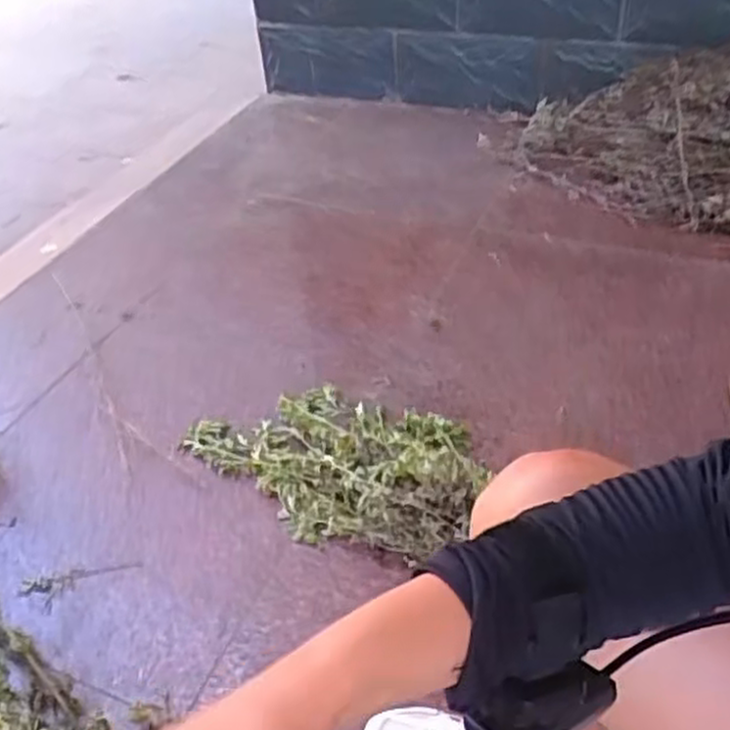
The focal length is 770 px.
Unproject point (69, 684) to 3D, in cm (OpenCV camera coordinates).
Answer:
(-35.3, 38.3, 91.7)

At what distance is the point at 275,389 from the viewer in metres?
1.306

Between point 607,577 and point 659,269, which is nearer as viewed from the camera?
point 607,577

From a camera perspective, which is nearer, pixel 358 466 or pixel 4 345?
pixel 358 466

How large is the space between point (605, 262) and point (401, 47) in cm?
88.8

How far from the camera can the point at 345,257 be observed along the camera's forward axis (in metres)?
1.583

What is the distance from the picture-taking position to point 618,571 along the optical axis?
34.5 centimetres

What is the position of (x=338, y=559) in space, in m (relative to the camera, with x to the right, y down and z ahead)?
(-0.036, 0.258, 1.018)

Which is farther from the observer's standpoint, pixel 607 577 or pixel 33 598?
pixel 33 598

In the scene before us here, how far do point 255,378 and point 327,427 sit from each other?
0.242m

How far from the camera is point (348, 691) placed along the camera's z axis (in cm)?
29.0

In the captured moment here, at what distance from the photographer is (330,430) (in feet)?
3.693

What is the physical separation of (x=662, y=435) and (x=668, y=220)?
0.587 meters

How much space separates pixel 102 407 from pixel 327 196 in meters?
0.775

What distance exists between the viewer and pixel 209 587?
39.36 inches

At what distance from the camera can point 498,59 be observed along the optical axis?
190.6 cm

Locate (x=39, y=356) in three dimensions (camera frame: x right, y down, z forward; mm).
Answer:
(-588, -15, 1383)

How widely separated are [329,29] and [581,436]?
1387mm

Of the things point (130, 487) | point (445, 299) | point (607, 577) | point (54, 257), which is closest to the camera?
point (607, 577)

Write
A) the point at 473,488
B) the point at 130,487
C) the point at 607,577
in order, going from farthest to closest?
the point at 130,487 > the point at 473,488 > the point at 607,577

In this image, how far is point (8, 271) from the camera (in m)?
1.726

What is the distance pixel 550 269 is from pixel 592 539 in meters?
1.205

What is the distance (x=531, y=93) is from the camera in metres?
1.888
